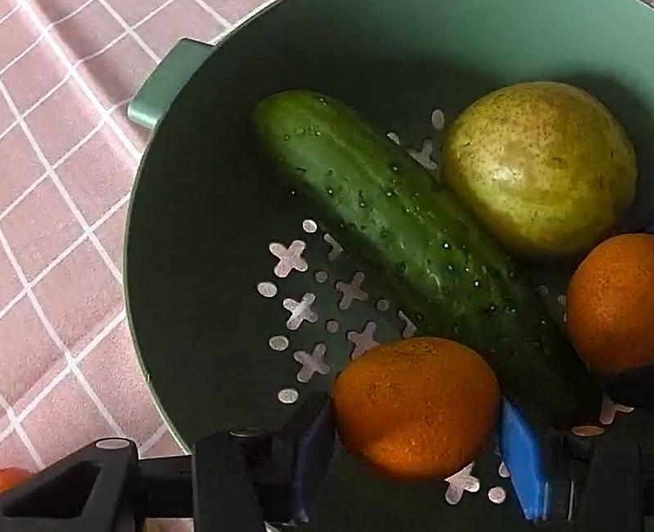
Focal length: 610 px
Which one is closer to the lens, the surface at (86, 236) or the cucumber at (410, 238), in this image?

The closer one is the cucumber at (410, 238).

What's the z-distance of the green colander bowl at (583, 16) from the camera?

The camera is 19.1 cm from the green colander bowl at (583, 16).

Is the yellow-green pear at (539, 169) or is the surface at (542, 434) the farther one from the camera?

The yellow-green pear at (539, 169), it's more distant.

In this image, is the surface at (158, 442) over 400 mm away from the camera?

nope

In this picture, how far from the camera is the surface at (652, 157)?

Close to 20.2 cm.

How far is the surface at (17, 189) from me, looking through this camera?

The depth is 28.0 cm.

